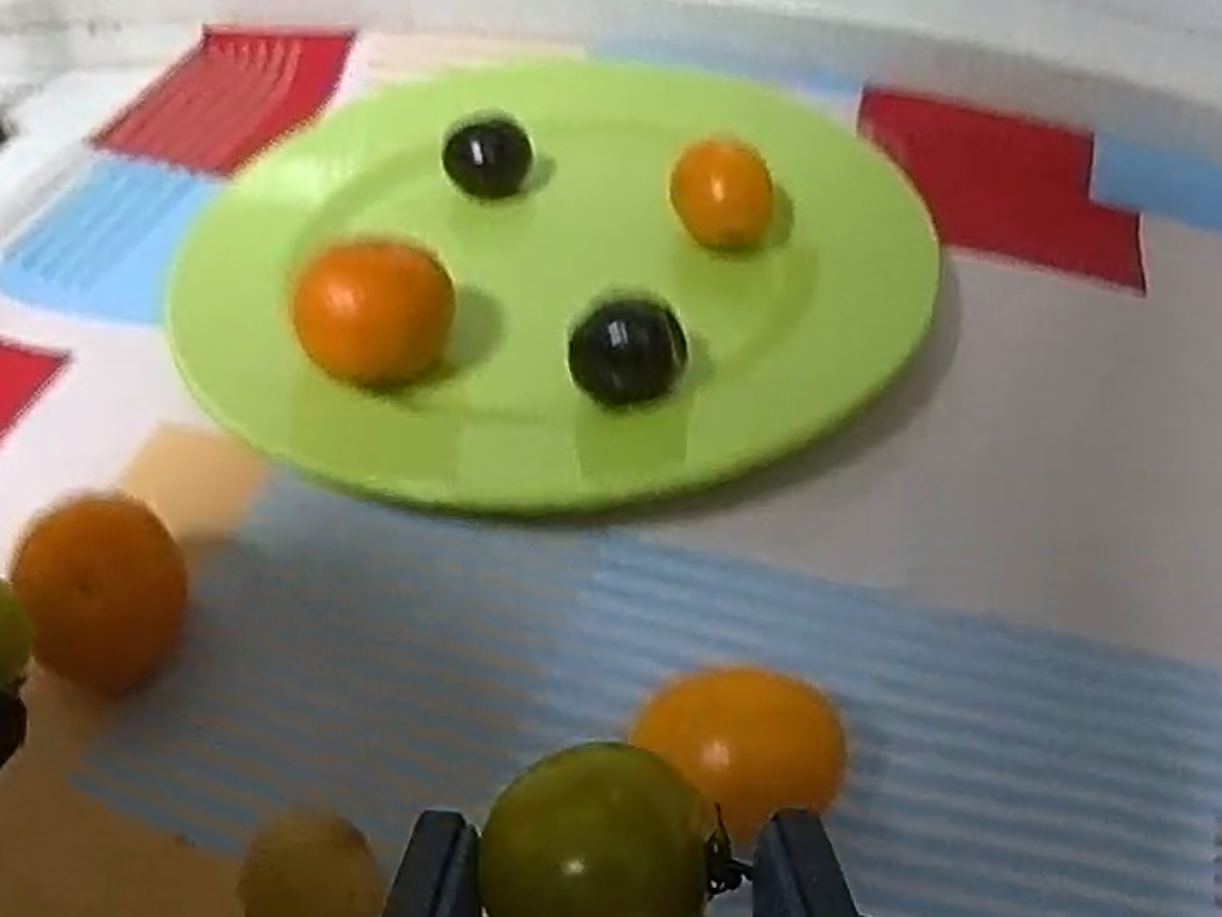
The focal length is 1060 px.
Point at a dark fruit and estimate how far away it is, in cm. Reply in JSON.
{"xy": [634, 344], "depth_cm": 24.0}
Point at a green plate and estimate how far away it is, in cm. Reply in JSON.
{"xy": [796, 328], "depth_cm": 27.0}
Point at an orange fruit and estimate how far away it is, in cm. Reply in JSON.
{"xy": [97, 570], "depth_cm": 19.4}
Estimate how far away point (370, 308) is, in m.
0.244
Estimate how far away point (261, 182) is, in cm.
31.6
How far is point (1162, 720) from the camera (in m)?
0.203
